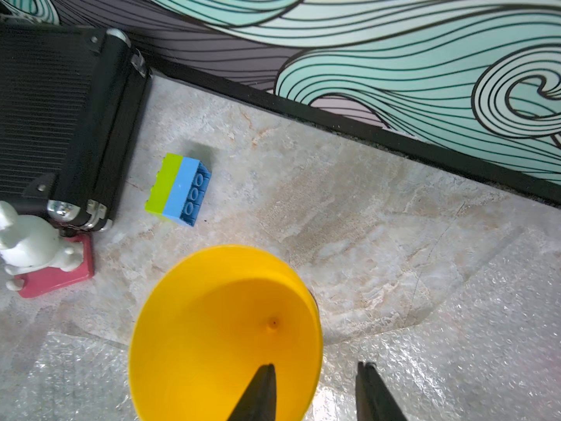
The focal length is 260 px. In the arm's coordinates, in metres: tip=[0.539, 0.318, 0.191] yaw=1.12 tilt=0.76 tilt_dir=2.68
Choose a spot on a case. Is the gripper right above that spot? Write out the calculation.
Case: at (11, 113)
Going straight down, the gripper lands at: (309, 340)
Gap right in the image ≈ -0.298 m
Gap up in the image ≈ 0.199 m
Image right, in the arm's axes = (cos(yaw), sin(yaw)) = (cos(1.12), sin(1.12)) = (0.436, 0.900)
Image up, in the arm's axes = (-sin(yaw), cos(yaw)) = (-0.900, 0.436)
Move = gap right × image right + gap up × image up = -0.298 × (0.436, 0.900) + 0.199 × (-0.900, 0.436) = (-0.309, -0.181) m
Target = tip + move = (0.539, 0.318) + (-0.309, -0.181) = (0.230, 0.137) m
Length of the move = √((-0.309)² + (-0.181)²) = 0.358 m
Lined up (within 0.02 m)? 0.358 ≥ 0.02, so no
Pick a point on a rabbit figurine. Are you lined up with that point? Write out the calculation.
Rabbit figurine: at (27, 242)
Going straight down, the gripper lands at: (309, 340)
Gap right in the image ≈ -0.236 m
Gap up in the image ≈ 0.074 m
Image right, in the arm's axes = (cos(yaw), sin(yaw)) = (cos(1.12), sin(1.12)) = (0.436, 0.900)
Image up, in the arm's axes = (-sin(yaw), cos(yaw)) = (-0.900, 0.436)
Move = gap right × image right + gap up × image up = -0.236 × (0.436, 0.900) + 0.074 × (-0.900, 0.436) = (-0.169, -0.180) m
Target = tip + move = (0.539, 0.318) + (-0.169, -0.180) = (0.370, 0.138) m
Length of the move = √((-0.169)² + (-0.180)²) = 0.247 m
Lined up (within 0.02 m)? 0.247 ≥ 0.02, so no
